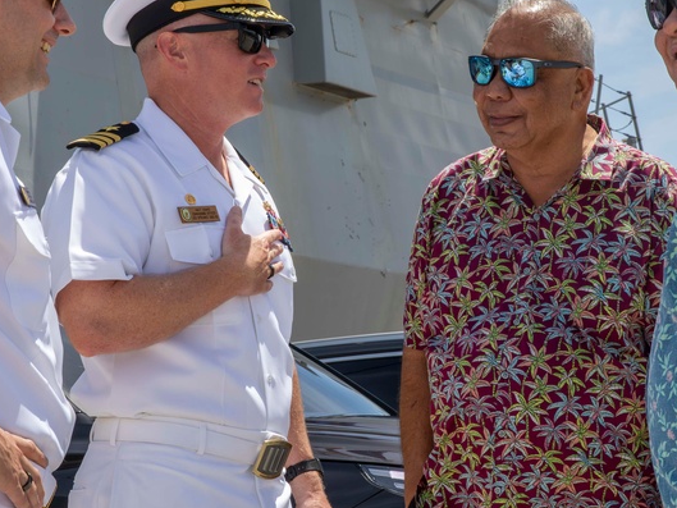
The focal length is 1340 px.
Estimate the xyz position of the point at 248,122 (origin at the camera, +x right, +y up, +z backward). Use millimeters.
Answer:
(-993, 1464, -14901)

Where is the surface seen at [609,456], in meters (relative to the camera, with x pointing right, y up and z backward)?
(0.58, -0.43, -2.81)

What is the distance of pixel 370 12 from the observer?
17055 millimetres

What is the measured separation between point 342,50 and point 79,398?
43.6 ft

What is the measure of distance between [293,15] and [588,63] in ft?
42.2

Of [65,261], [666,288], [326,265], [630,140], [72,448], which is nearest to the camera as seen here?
[666,288]

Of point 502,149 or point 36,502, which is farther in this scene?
point 502,149

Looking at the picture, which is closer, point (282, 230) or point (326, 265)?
point (282, 230)

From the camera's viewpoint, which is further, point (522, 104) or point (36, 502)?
point (522, 104)

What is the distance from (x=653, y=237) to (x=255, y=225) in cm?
89

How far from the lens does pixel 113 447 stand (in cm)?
267

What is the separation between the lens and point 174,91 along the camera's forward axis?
3006 mm

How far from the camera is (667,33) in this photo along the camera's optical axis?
7.55ft

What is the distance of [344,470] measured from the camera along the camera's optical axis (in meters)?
3.86

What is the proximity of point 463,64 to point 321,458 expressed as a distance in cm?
1523

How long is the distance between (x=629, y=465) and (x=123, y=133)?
1302 mm

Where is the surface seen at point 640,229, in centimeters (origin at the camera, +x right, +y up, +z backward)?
(67, 5, -296)

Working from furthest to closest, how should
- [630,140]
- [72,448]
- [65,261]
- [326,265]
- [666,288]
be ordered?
[630,140] > [326,265] > [72,448] > [65,261] > [666,288]

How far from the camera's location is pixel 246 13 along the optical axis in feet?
9.96

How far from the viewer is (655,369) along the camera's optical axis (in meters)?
2.22

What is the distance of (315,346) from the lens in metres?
5.59

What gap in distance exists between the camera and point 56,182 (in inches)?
112

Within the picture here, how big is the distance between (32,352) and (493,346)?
3.42 ft
